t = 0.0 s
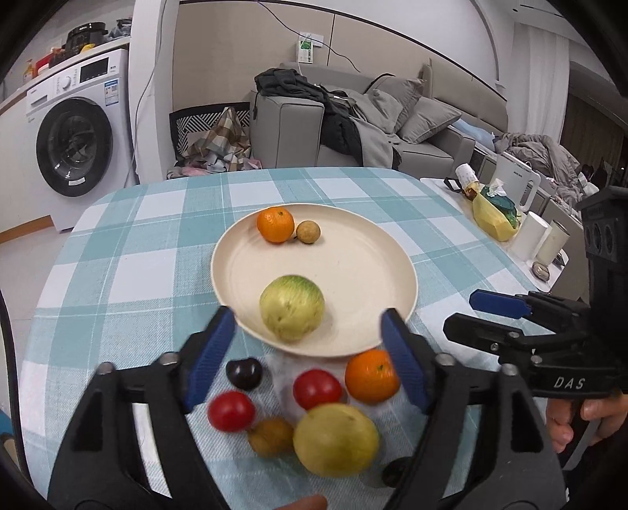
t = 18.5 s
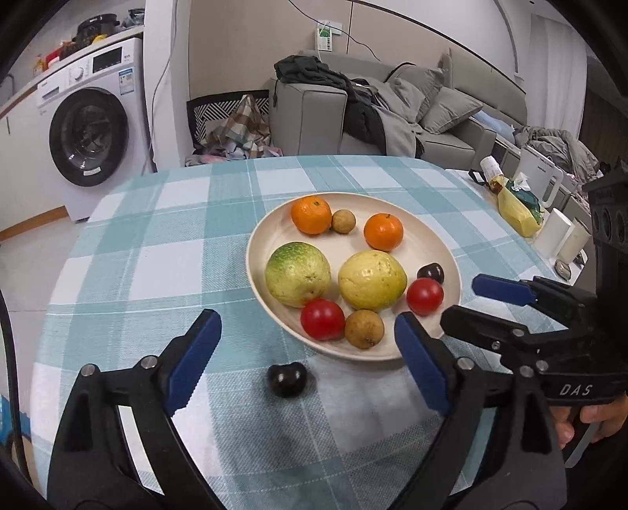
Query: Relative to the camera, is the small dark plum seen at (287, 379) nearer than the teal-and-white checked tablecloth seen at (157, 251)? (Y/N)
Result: Y
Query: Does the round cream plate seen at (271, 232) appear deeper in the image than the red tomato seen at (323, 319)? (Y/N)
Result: Y
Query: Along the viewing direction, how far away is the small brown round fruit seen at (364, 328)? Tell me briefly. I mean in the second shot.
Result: Close to 148 millimeters.
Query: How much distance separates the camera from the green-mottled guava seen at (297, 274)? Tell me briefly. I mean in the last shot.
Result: Somewhere near 154 millimeters.
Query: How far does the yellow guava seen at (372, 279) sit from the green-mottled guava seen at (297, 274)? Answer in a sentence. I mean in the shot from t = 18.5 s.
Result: They're about 50 millimeters apart.
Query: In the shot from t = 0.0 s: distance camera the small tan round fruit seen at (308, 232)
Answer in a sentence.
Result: The small tan round fruit seen at (308, 232) sits about 264 millimeters away.
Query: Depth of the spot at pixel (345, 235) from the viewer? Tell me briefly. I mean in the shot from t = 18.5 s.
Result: Around 254 millimeters.
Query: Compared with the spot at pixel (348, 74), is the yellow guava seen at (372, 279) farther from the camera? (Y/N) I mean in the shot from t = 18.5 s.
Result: N
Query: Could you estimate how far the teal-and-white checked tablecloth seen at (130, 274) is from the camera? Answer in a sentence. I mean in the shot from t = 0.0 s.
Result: The camera is 206 millimeters from the teal-and-white checked tablecloth seen at (130, 274).
